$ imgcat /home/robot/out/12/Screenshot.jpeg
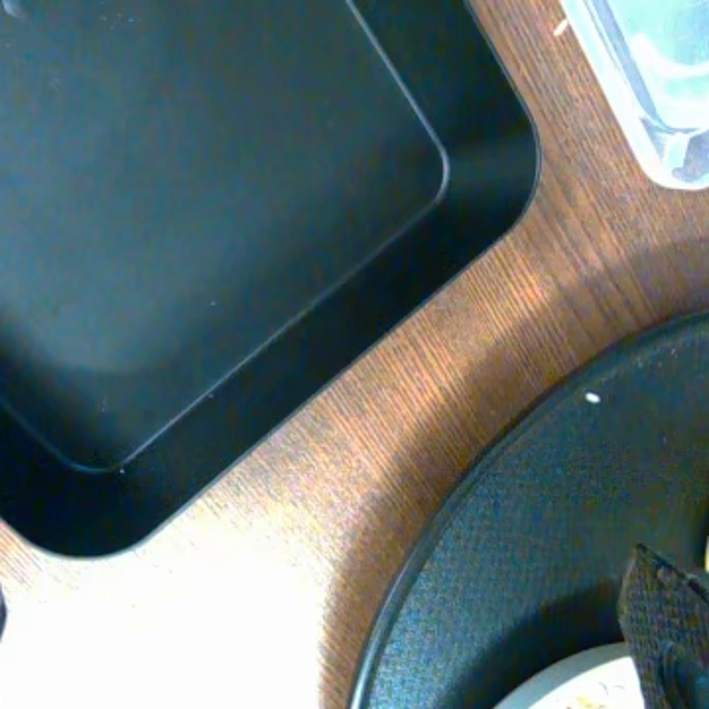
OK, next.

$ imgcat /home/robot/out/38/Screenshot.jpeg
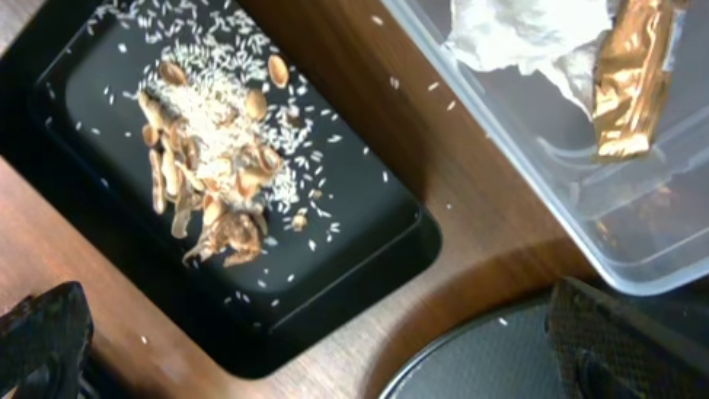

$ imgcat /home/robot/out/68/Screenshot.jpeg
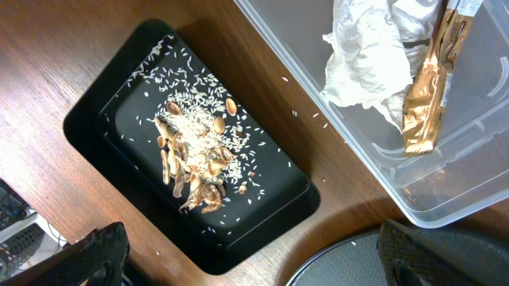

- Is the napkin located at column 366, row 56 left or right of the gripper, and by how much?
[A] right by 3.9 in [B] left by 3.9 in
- A
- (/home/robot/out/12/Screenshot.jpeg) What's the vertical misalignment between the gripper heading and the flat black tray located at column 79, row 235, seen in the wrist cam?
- Up by 0.7 in.
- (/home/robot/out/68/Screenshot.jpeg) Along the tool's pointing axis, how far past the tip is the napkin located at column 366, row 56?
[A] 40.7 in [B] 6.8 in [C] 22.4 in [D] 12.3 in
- B
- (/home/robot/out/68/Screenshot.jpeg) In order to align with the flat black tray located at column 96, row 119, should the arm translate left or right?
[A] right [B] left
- B
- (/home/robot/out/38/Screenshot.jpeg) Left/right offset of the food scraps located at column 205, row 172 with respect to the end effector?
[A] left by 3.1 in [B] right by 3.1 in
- A
